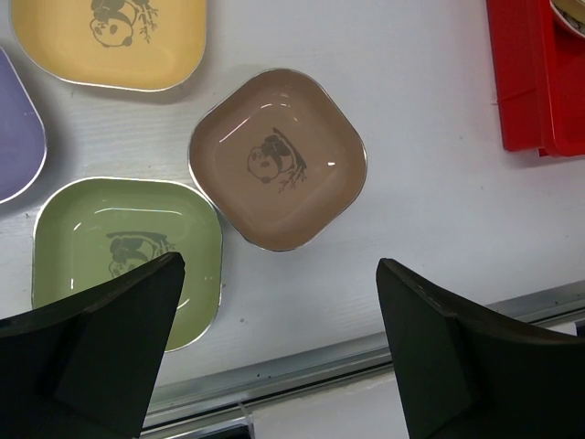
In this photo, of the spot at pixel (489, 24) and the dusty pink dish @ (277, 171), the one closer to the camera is the dusty pink dish @ (277, 171).
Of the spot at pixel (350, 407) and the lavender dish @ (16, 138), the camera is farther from the spot at pixel (350, 407).
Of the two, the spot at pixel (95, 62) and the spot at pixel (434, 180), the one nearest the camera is the spot at pixel (95, 62).
